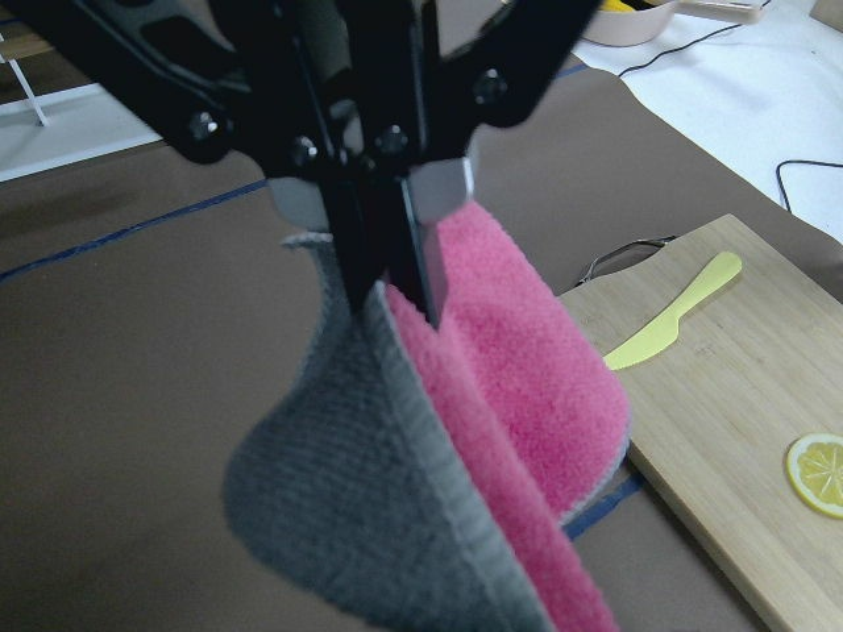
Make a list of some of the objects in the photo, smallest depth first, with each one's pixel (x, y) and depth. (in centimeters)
1. lemon slice: [814, 462], 40.9 cm
2. wooden cutting board: [756, 368], 45.7 cm
3. yellow knife: [661, 332], 47.0 cm

